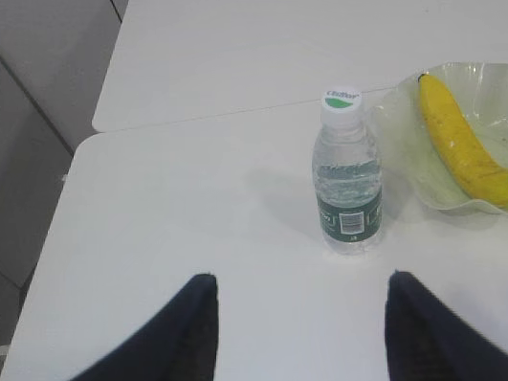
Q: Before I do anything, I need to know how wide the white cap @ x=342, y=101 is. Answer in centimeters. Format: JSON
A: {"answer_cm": 2.8}
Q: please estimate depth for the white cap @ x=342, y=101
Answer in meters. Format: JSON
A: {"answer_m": 0.330}
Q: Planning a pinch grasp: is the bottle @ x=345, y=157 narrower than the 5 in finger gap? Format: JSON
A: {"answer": true}
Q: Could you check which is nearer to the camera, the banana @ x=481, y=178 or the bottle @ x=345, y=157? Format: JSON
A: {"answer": "bottle"}
